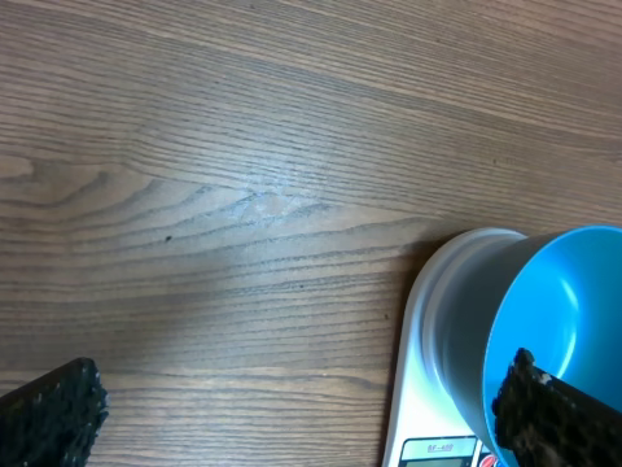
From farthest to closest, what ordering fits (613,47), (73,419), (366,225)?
(613,47), (366,225), (73,419)

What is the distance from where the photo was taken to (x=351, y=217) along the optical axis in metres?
0.308

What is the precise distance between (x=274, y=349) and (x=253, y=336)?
0.058 feet

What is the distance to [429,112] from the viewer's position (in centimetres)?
32.8

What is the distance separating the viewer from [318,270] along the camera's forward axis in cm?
30.1

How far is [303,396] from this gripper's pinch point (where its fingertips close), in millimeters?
220

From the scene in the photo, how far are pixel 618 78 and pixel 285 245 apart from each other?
363 millimetres

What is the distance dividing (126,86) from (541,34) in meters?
0.342

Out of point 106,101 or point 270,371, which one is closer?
point 106,101

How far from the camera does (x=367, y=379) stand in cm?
31.6

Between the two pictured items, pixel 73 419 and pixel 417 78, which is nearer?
pixel 73 419

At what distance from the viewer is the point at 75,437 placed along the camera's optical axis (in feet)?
0.281

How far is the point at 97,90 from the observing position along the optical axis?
251mm

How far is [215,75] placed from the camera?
0.898 ft

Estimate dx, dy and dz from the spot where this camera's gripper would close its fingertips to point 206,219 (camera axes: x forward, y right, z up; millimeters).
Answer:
(179, -67, 43)

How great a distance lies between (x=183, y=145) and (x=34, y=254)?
0.353ft

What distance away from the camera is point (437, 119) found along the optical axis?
1.086 ft

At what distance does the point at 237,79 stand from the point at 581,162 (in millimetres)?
317

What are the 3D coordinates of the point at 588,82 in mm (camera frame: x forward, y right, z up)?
(385, 256, 139)

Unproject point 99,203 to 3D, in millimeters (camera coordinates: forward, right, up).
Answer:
(252, -128, 18)

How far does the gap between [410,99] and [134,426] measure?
298 mm

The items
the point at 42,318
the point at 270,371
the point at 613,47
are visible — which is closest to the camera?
the point at 42,318

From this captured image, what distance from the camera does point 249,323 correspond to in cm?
28.5

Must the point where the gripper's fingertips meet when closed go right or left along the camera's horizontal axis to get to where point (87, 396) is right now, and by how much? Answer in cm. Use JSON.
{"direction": "left", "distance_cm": 4.7}

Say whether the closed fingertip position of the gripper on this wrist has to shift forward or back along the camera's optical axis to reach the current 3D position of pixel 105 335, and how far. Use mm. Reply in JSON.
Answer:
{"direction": "forward", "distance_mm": 160}

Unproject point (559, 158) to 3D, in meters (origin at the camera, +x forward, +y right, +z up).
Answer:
(0.374, 0.222, 0.067)

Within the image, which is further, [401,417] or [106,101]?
[401,417]
